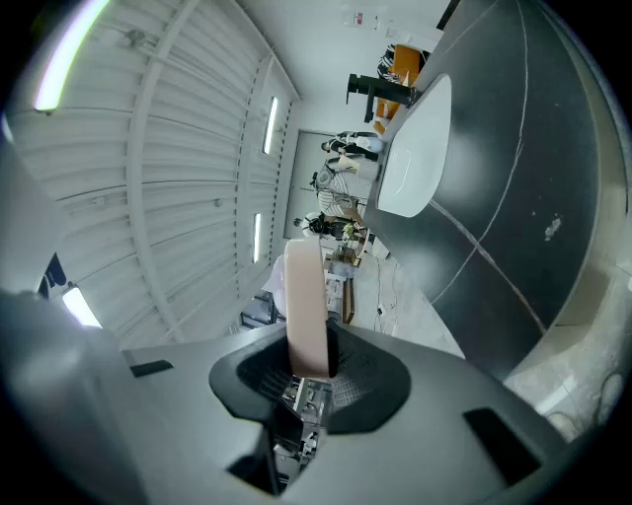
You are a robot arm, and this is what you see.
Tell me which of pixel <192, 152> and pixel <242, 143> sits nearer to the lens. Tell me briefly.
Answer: Pixel <192, 152>, it seems.
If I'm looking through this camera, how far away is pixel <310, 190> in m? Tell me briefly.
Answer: Roughly 4.24 m.
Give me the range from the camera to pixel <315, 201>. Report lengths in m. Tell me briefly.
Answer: That's 4.35 m.
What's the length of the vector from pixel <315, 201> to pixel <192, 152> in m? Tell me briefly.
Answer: Approximately 3.35 m.
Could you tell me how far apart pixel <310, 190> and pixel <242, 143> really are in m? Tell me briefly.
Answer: It's about 2.35 m.
